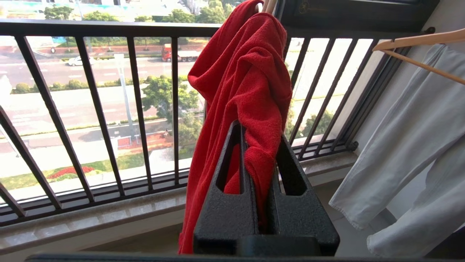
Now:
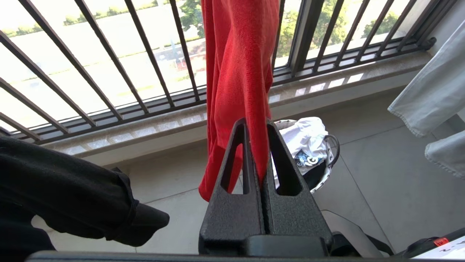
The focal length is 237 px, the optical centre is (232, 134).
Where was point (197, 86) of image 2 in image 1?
[152, 174]
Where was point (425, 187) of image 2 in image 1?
out of view
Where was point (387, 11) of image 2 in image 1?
[319, 120]
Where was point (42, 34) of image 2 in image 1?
out of view
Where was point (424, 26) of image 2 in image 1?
[348, 132]
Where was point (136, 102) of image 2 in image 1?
[82, 189]
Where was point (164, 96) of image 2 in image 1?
[114, 183]
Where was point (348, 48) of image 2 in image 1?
[292, 146]
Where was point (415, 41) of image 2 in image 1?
[343, 143]
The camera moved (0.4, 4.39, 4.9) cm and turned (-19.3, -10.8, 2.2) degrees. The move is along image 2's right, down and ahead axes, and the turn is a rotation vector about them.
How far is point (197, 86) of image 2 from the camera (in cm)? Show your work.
In image 1: (152, 174)
Lens distortion: small
With the camera's turn undone = (152, 174) rotated by (19.3, 10.8, -2.2) degrees = (200, 95)
Shift in y = 95 − 86 = 9 px, too small to triangulate
Depth by eye ≈ 122.2 cm
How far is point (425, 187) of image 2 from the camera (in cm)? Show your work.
In image 1: out of view, so can't triangulate
Depth by eye ≈ 128.5 cm
